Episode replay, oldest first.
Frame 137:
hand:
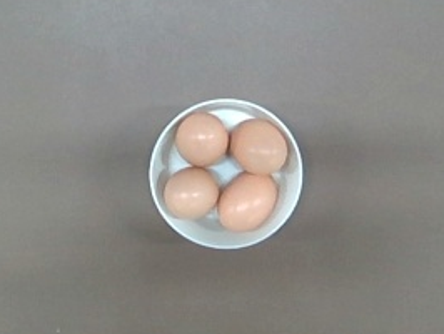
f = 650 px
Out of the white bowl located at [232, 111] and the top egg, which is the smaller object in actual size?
the top egg

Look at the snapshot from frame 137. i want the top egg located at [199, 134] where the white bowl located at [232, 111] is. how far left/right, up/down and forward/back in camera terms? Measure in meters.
0.027 meters to the right, 0.018 meters up and 0.036 meters forward

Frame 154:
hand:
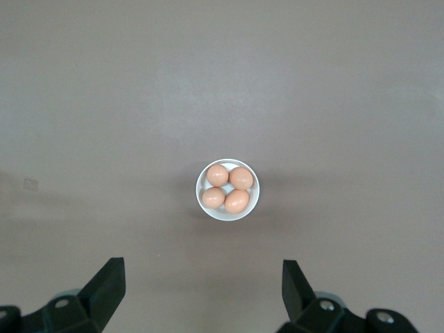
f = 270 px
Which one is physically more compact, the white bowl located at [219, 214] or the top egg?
the top egg

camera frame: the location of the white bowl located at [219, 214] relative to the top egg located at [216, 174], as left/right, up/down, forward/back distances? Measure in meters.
0.005 meters to the right, 0.080 meters down and 0.025 meters forward

